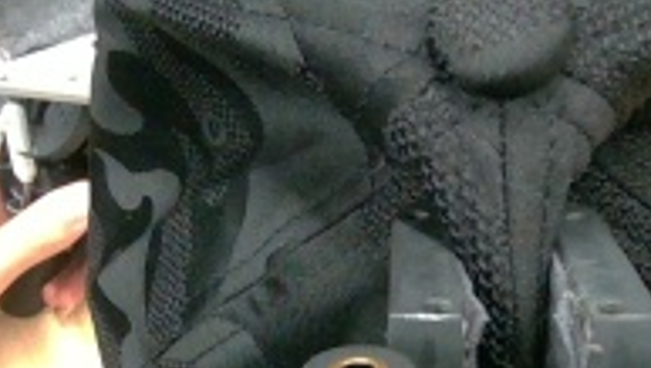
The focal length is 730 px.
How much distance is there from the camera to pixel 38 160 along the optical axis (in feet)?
1.122

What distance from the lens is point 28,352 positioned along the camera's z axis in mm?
405

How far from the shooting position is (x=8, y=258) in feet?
1.145

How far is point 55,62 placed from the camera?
12.88 inches

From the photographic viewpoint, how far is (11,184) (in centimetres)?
35.8
